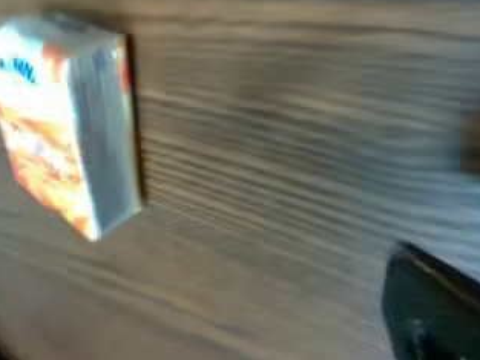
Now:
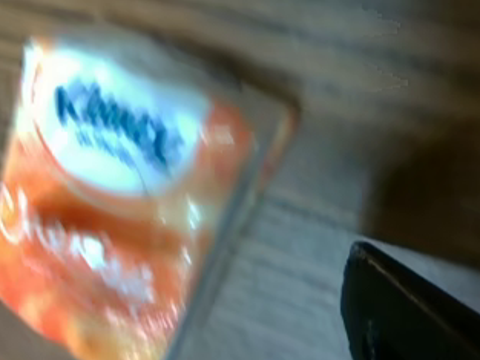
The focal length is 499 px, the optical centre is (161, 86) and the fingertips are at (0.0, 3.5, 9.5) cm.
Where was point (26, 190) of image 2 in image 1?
[4, 117]
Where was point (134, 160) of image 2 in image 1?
[28, 86]
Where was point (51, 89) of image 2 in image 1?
out of view
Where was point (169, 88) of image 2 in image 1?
[28, 41]
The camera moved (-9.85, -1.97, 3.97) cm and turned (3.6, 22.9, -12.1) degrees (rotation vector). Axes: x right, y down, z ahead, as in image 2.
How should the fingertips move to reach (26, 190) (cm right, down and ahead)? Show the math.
Same point in image 1: (4, 117)
Lens distortion: small
Without the rotation = (4, 117) rotated by (-3.6, -22.9, 12.1) degrees = (-271, 93)
Disparity in x = -271 − 26 = -297 px
Pixels from centre = -271 − 161 = -432 px
Depth = (focal length × move right − pixels from centre × move ahead) / disparity = (499 × (-9.85) − (-432) × 3.97) / (-297) = (-4915.15 − (-1715.04)) / (-297) = -3200.11 / (-297) = 10.8 cm
Right of the camera = (x − centre x) × depth / focal length = (26 − 161) × 10.8 / 499 = -2.9 cm
Down from the camera = (y − centre y) × depth / focal length = (190 − 86) × 10.8 / 499 = 2.3 cm
Offset = (right, down, depth) − fingertips = (-2.9, 2.3, 10.8) − (0.0, 3.5, 9.5) = (-2.9, -1.2, 1.3) cm
Would the fingertips close on that exact spot? no
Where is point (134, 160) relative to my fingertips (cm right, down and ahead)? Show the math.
Same point in image 1: (28, 86)
Lens distortion: small
Without the rotation = (28, 86) rotated by (-3.6, -22.9, 12.1) degrees = (-224, 63)
Disparity in x = -224 − 134 = -358 px
Pixels from centre = -224 − 161 = -385 px
Depth = (focal length × move right − pixels from centre × move ahead) / disparity = (499 × (-9.85) − (-385) × 3.97) / (-358) = (-4915.15 − (-1528.45)) / (-358) = -3386.7 / (-358) = 9.5 cm
Right of the camera = (x − centre x) × depth / focal length = (134 − 161) × 9.5 / 499 = -0.5 cm
Down from the camera = (y − centre y) × depth / focal length = (160 − 86) × 9.5 / 499 = 1.4 cm
Offset = (right, down, depth) − fingertips = (-0.5, 1.4, 9.5) − (0.0, 3.5, 9.5) = (-0.5, -2.1, 0.0) cm
Would the fingertips close on that exact spot? no
